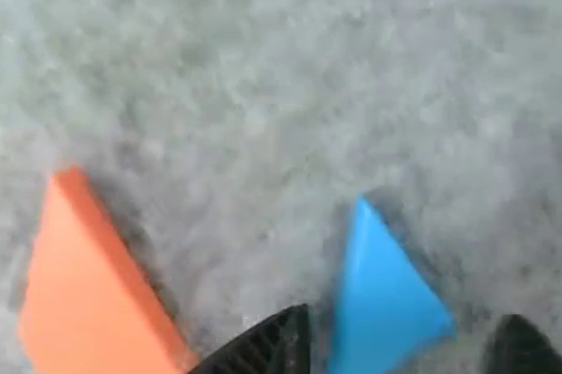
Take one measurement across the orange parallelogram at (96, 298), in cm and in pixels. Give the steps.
Real span ≈ 3.0 cm
Edge pixels: (23, 344), (142, 270)
Apparent span = sqrt((142 - 23)^2 + (344 - 270)^2) = 140 px
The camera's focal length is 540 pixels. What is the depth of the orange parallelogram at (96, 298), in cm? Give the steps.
Depth = focal length * real span / apparent span = 540 * 3.0 / 140 = 11.6 cm
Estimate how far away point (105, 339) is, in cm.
11.5
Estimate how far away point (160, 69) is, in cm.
10.4
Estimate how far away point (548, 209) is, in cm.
12.8
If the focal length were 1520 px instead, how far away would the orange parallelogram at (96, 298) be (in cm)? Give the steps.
Depth = focal length * real span / apparent span = 1520 * 3.0 / 140 = 32.6 cm
